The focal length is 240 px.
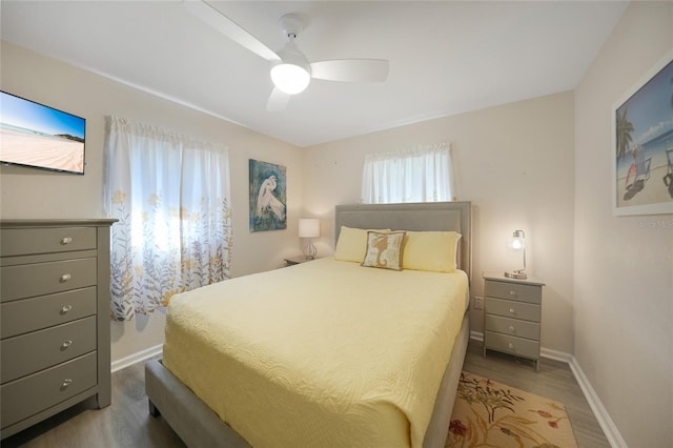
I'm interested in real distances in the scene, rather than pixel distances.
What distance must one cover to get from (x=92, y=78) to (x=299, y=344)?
8.67ft

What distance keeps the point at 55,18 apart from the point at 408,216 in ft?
10.3

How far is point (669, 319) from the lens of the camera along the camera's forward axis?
102 centimetres

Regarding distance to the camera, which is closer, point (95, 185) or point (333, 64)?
point (333, 64)

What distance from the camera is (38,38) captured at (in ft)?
5.16

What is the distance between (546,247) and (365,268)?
1.72 m

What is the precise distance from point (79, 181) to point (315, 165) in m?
2.68

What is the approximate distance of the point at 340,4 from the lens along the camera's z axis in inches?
51.6

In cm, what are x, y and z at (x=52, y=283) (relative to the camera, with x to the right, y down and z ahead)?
(-173, 36, 145)

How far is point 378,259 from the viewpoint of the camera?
2457 mm

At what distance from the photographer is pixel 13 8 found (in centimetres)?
135

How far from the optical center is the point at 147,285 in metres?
2.15

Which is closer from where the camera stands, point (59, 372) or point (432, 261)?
point (59, 372)

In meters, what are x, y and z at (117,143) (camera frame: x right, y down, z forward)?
(-1.84, -0.68, 2.00)

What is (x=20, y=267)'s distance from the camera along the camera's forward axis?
134 centimetres

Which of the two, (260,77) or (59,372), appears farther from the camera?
(260,77)

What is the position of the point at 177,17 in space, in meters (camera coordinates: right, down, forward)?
(-0.95, -1.23, 1.42)

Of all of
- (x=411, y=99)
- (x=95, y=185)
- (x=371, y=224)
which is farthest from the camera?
(x=371, y=224)

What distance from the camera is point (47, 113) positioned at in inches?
66.1

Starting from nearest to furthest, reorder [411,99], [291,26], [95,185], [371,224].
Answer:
[291,26] → [95,185] → [411,99] → [371,224]

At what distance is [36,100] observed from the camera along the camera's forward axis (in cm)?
169

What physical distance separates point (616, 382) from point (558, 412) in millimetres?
409

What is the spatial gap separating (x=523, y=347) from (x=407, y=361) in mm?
1837
